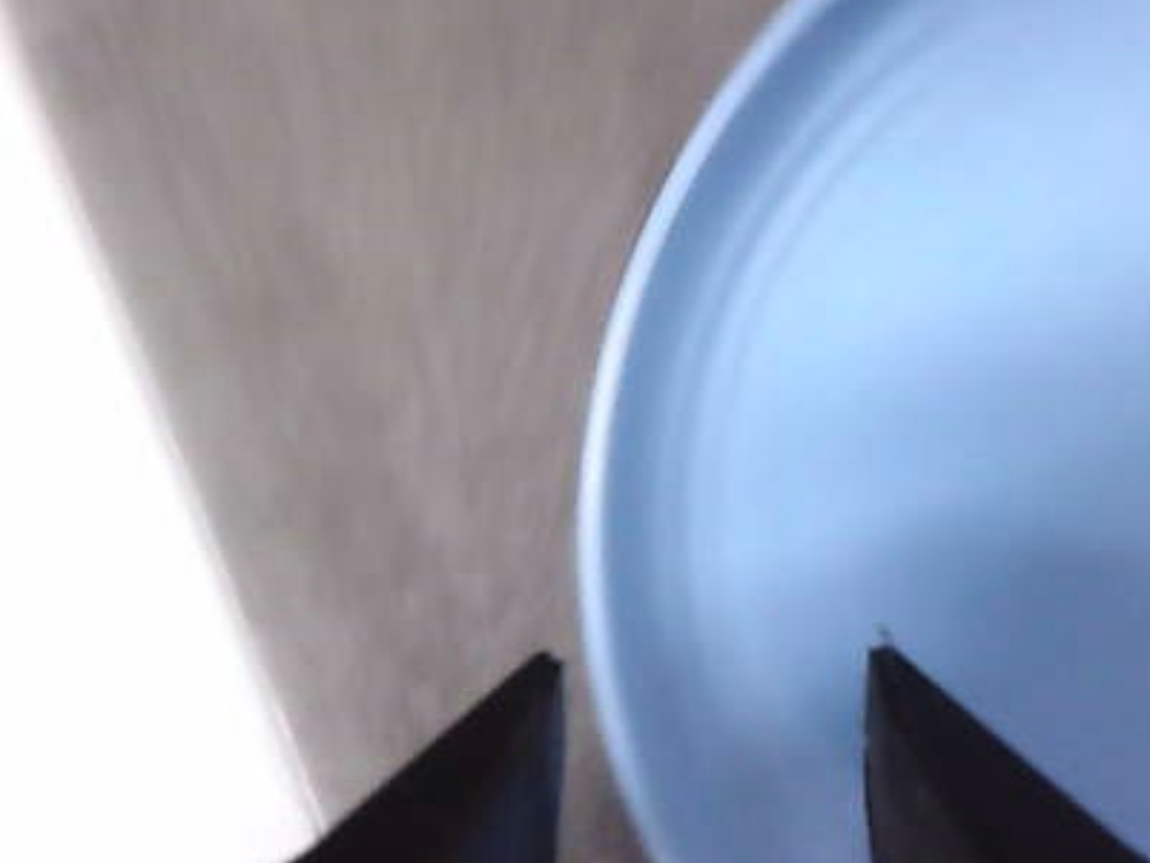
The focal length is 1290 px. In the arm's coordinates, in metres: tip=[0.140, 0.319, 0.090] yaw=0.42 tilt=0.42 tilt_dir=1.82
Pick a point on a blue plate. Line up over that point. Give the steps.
Blue plate: at (1145, 362)
Spot straight below the gripper: (683, 613)
Error right in the picture ≈ 0.069 m
Error up in the picture ≈ 0.037 m
Picture right, in the arm's axes = (cos(yaw), sin(yaw)) = (cos(0.42), sin(0.42)) = (0.913, 0.408)
Picture up, in the arm's axes = (-sin(yaw), cos(yaw)) = (-0.408, 0.913)
Move = error right · picture right + error up · picture up = 0.069 · (0.913, 0.408) + 0.037 · (-0.408, 0.913) = (0.048, 0.062) m
Target = tip + move = (0.140, 0.319) + (0.048, 0.062) = (0.188, 0.381) m
Length of the move = √(0.048² + 0.062²) = 0.078 m
Already lined up (within 0.02 m)? 0.078 ≥ 0.02, so no
